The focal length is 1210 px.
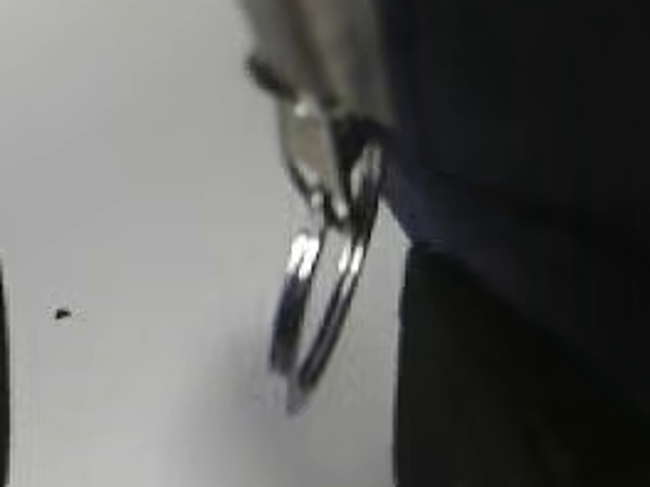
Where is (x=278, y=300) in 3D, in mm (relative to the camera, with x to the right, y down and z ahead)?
(-7, 9, 193)

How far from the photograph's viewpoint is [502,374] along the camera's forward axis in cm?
9.6

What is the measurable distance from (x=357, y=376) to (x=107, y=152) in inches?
2.23

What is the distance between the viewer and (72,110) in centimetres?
20.8

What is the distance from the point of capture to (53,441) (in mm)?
189

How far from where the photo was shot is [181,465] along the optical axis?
0.611ft

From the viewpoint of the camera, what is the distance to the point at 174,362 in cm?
19.2

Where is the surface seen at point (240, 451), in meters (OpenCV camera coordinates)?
(-0.013, 0.031, 0.186)

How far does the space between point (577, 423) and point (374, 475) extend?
96 millimetres

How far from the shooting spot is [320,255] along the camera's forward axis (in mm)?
195

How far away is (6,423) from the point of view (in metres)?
0.119

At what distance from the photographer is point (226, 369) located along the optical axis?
0.190 m

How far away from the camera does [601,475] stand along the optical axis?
0.084m

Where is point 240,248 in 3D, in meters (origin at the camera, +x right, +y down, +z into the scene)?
(-0.014, 0.001, 0.197)
